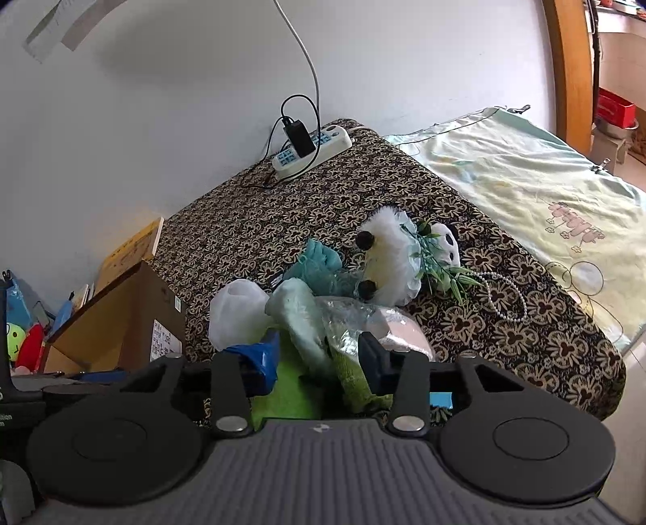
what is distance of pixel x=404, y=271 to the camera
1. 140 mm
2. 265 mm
2
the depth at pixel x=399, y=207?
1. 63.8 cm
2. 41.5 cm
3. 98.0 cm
2
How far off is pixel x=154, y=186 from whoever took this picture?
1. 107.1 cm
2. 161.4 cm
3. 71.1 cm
3
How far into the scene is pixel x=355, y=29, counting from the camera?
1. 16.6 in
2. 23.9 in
2
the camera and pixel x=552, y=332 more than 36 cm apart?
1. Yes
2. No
2
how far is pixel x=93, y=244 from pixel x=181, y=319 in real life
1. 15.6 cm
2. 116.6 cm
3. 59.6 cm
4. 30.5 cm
3
